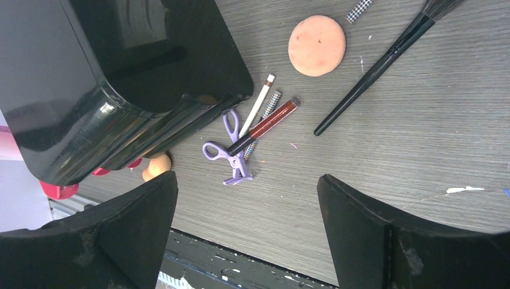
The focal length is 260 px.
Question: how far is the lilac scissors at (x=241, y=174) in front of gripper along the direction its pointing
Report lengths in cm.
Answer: The lilac scissors at (x=241, y=174) is 11.4 centimetres ahead.

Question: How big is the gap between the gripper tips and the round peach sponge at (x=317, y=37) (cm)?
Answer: It measures 18.0 centimetres.

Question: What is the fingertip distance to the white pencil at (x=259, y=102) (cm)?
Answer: roughly 18.2 centimetres

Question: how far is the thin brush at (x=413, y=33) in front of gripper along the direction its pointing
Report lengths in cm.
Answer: 13.5 centimetres forward.

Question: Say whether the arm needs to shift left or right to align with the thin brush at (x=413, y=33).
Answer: I'd say right.

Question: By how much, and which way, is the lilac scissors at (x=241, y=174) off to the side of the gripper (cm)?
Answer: Maybe 1.0 centimetres to the left.

